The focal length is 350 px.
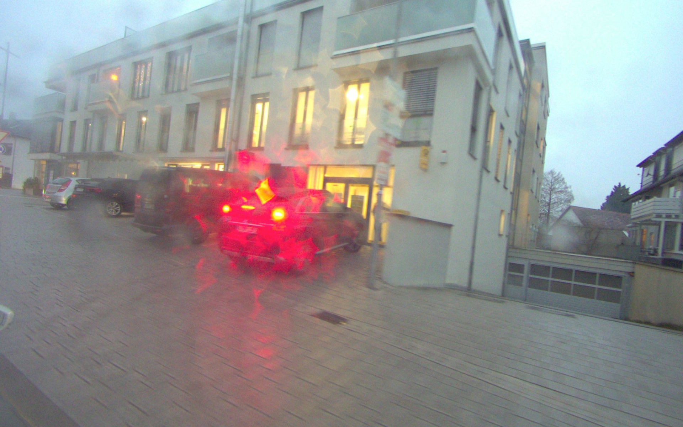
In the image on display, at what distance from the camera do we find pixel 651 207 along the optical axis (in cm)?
2479

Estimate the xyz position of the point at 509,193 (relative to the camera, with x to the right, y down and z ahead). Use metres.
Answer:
(9.22, -1.59, 19.44)

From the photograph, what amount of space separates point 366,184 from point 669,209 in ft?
64.8

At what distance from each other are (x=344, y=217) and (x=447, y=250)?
12.4 feet

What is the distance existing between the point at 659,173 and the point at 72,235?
35.4 meters

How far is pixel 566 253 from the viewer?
23814 millimetres

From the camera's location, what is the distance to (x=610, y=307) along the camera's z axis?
18.3 metres

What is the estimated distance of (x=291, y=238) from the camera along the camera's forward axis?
6.62m

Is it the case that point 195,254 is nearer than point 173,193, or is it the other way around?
point 195,254

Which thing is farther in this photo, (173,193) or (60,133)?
(60,133)

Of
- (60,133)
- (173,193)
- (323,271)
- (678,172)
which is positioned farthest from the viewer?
(60,133)

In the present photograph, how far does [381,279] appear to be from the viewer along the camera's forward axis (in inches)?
290

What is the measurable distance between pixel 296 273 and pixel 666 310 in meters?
14.7

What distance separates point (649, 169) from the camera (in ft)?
96.4

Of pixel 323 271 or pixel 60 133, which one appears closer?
pixel 323 271

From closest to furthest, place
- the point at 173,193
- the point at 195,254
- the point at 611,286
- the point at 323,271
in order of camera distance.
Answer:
the point at 323,271 < the point at 195,254 < the point at 173,193 < the point at 611,286

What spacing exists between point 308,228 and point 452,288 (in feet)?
18.9

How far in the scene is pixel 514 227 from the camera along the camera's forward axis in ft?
78.1

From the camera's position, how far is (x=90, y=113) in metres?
25.0

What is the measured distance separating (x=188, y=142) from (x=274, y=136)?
650 cm

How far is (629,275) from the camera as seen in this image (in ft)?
58.7

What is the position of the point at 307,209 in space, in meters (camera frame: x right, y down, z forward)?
(-0.74, -0.27, 7.22)

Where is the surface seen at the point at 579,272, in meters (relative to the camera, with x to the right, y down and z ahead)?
(14.74, 2.98, 21.91)
